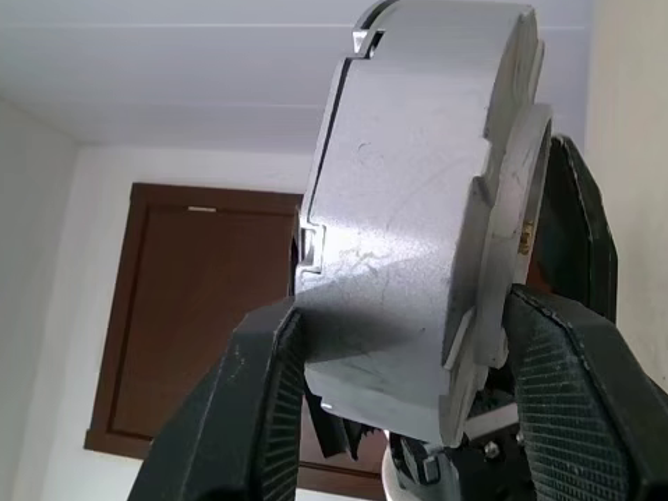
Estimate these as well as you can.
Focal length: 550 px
Camera distance of the point at [470, 147]?
0.088 m.
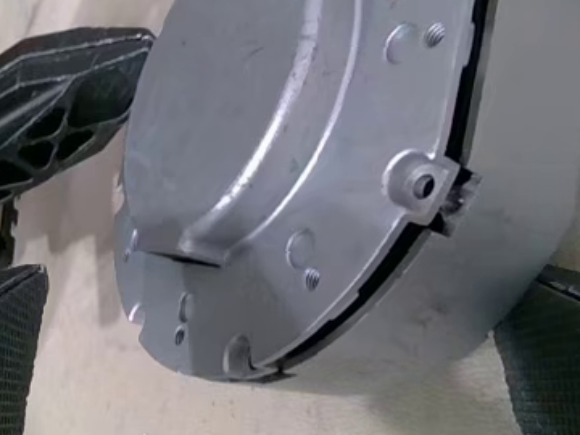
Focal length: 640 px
Camera distance of the point at [107, 381]?
0.189 m.
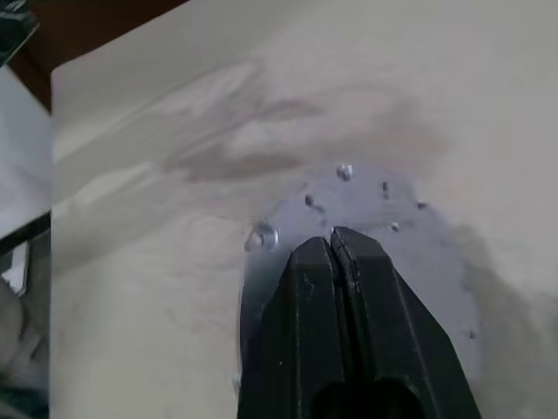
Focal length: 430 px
Camera distance of the point at [414, 116]?
0.252 m.
